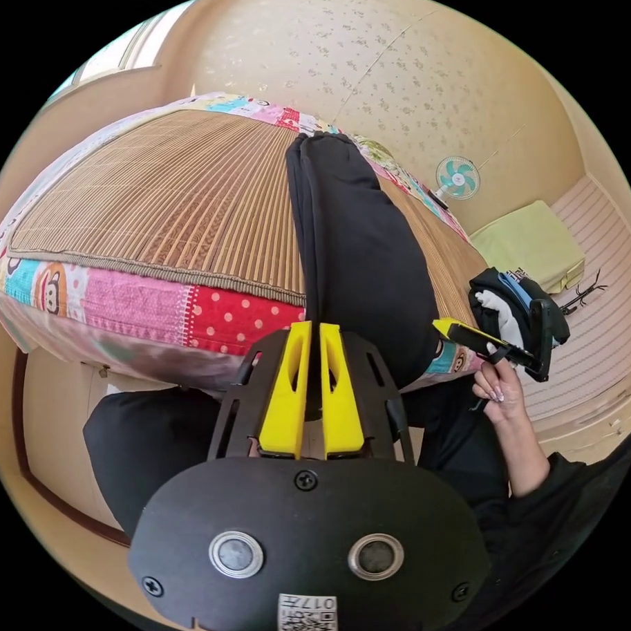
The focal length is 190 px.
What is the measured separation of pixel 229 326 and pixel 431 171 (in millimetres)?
1872

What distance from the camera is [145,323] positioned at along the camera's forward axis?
13.8 cm

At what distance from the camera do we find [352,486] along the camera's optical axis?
0.134 feet

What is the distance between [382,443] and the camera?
5.7 centimetres

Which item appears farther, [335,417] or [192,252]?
[192,252]

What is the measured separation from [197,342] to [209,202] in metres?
0.185

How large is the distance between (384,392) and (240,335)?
0.458ft

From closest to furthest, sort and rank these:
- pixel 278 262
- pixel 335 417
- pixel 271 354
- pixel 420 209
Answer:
pixel 335 417 → pixel 271 354 → pixel 278 262 → pixel 420 209

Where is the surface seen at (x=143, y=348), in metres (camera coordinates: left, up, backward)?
(0.179, -0.031, -0.154)

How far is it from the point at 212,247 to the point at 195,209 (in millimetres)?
78

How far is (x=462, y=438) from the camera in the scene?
1.090 ft

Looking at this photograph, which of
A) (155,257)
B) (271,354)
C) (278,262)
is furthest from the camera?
(278,262)

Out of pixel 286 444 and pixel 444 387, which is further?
pixel 444 387

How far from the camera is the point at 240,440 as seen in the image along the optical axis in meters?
0.057

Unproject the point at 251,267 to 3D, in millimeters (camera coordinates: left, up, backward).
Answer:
(65, 49, -189)

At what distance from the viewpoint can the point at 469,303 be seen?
0.511m

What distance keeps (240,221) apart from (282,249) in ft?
0.214

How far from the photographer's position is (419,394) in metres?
0.520

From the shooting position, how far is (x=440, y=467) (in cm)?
32.8

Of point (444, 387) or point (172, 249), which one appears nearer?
point (172, 249)

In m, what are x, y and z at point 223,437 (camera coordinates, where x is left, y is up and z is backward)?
(0.034, -0.045, -0.059)

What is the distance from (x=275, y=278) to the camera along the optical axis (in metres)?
0.197
